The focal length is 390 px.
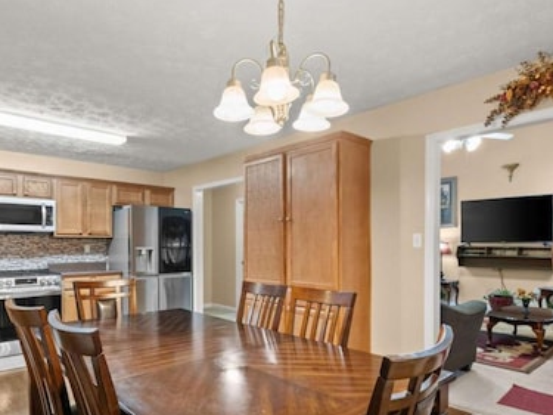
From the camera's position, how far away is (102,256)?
215 inches

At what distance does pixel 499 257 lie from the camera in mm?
6705

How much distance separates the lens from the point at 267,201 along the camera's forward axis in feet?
11.8

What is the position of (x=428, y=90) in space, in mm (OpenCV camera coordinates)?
(1150, -876, 3219)

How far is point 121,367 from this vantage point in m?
1.47

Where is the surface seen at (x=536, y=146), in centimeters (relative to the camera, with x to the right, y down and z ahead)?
(404, -91, 662)

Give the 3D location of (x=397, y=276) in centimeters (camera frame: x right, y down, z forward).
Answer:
(98, 58, 328)

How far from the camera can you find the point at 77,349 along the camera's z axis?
1.01 metres

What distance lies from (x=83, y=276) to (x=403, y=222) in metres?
3.68

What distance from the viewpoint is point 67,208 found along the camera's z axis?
16.0 ft

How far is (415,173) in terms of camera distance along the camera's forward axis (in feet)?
10.7

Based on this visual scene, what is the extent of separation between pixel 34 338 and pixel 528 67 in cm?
315

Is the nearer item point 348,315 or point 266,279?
point 348,315

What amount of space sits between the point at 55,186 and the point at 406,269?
422 cm

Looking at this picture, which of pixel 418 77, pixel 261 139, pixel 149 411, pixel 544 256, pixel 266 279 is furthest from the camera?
pixel 544 256

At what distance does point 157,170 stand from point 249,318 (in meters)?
4.05

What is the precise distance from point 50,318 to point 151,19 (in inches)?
63.6

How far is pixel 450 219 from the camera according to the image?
290 inches

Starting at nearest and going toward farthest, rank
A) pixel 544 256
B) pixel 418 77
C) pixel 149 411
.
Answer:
pixel 149 411, pixel 418 77, pixel 544 256

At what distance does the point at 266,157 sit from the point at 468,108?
1.61 m

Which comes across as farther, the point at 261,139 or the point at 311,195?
the point at 261,139

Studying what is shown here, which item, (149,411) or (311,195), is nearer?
(149,411)

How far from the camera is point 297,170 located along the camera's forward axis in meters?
3.39
